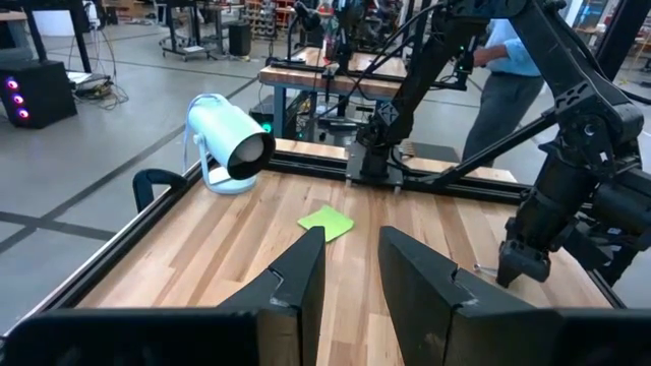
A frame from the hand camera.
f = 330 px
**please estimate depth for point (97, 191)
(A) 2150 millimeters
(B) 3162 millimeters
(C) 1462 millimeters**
(A) 2150 millimeters

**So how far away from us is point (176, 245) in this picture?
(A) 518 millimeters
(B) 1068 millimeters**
(A) 518 millimeters

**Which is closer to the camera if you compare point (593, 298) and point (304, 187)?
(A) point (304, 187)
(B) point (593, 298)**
(B) point (593, 298)

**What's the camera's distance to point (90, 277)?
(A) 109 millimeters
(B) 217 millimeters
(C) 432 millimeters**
(C) 432 millimeters

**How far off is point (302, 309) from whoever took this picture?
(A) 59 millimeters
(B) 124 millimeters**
(A) 59 millimeters

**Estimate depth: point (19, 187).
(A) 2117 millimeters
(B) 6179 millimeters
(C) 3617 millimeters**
(A) 2117 millimeters

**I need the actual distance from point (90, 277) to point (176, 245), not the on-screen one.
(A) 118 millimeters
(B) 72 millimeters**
(A) 118 millimeters

